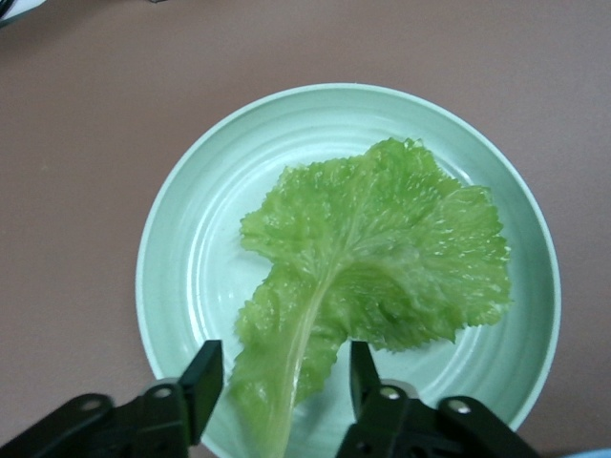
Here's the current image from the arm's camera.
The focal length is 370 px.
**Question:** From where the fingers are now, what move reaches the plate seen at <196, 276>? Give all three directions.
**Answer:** The fingertips need to go 4.6 cm to the left, 3.8 cm up and 2.6 cm forward.

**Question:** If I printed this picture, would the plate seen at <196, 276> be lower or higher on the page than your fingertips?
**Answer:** In the picture, the plate seen at <196, 276> appears higher than the fingertips.

